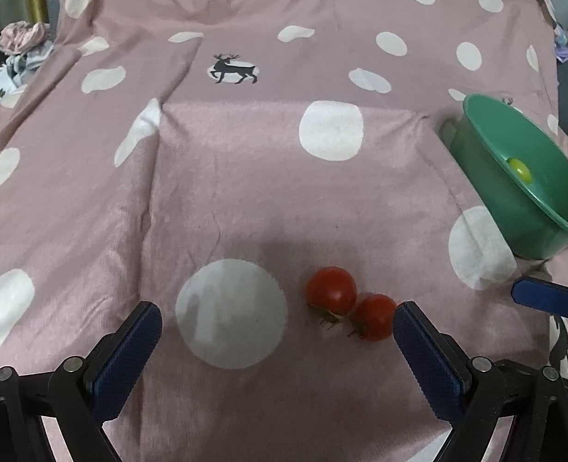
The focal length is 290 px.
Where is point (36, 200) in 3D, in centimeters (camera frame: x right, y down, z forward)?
(-22.0, -2.5, 18.3)

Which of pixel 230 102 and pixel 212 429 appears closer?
pixel 212 429

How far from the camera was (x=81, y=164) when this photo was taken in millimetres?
213

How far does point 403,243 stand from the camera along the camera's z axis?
0.21 m

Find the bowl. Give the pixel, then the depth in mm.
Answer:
[489,163], 191 mm

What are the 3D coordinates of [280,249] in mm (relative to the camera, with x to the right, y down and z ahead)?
(-2, 13, 196)

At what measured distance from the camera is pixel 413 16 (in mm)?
442

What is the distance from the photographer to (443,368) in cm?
6.9

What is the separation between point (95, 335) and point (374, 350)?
15.8cm

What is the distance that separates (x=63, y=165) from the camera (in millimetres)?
209

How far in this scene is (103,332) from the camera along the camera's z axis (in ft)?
0.38

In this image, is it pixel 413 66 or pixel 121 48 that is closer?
pixel 121 48

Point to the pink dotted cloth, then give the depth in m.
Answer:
[235,183], 0.224 m

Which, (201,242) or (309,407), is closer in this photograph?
(309,407)

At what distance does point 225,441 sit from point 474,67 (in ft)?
2.42

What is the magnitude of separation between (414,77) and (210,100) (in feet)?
1.21

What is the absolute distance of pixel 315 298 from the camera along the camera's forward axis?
0.515 ft

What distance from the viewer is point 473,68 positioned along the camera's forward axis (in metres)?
0.46

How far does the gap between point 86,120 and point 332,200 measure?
0.912 feet
